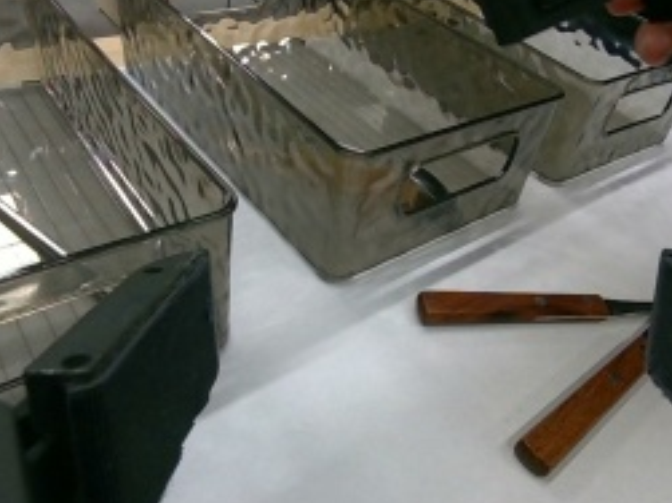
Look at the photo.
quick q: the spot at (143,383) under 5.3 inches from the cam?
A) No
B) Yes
B) Yes
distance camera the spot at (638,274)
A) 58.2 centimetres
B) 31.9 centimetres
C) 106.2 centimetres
B) 31.9 centimetres
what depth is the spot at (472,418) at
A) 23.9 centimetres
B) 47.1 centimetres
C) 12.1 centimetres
A) 23.9 centimetres
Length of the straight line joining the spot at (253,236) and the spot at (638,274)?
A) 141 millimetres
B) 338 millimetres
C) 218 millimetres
C) 218 millimetres
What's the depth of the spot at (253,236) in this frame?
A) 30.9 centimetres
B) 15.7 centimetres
A) 30.9 centimetres
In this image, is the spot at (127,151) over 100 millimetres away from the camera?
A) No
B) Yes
B) Yes
